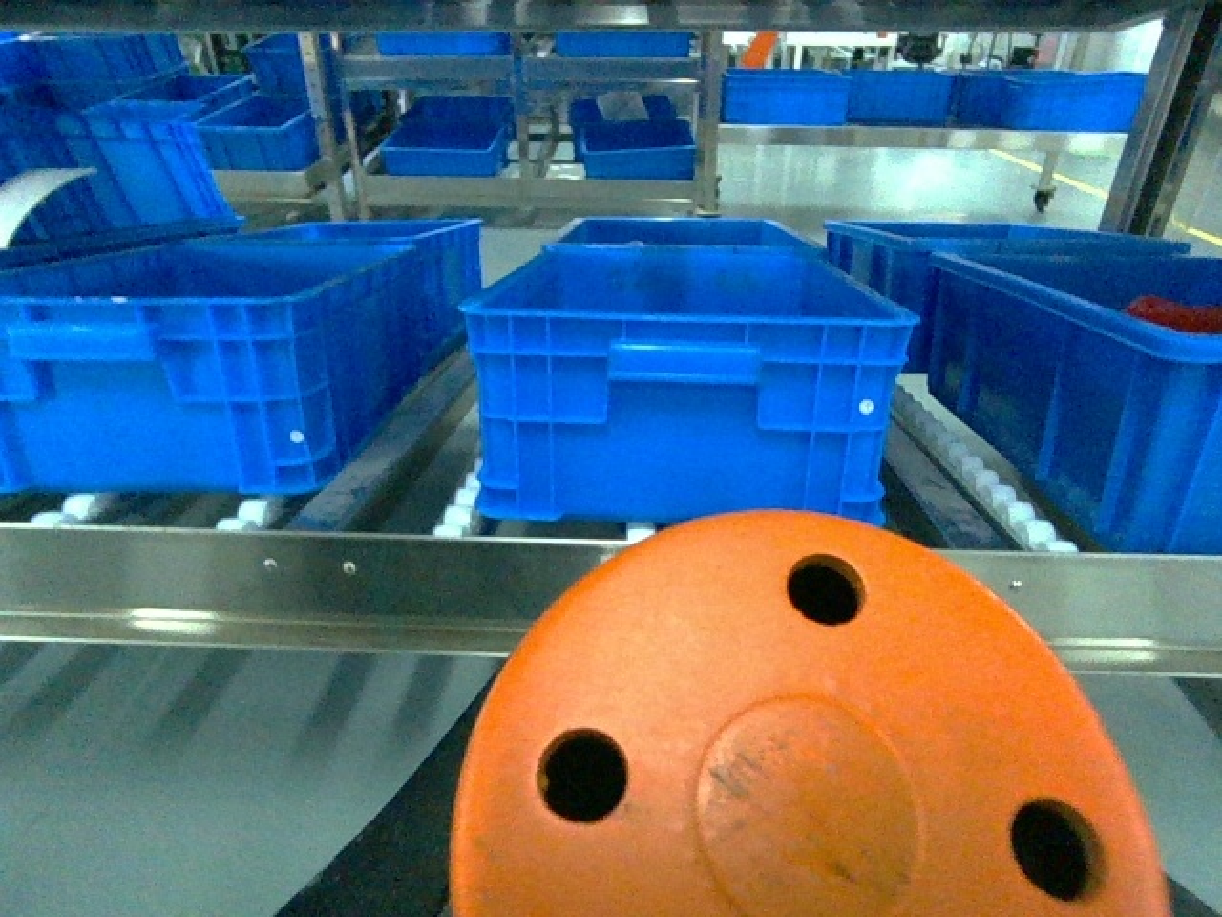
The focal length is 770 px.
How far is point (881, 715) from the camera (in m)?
0.074
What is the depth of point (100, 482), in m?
0.624
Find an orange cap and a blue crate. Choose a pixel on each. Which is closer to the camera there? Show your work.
Orange cap: pixel (778, 715), depth ≈ 7.4 cm
Blue crate: pixel (663, 383), depth ≈ 53.7 cm
Compare the depths: 7.4 < 53.7
Answer: orange cap
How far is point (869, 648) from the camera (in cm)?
7.8
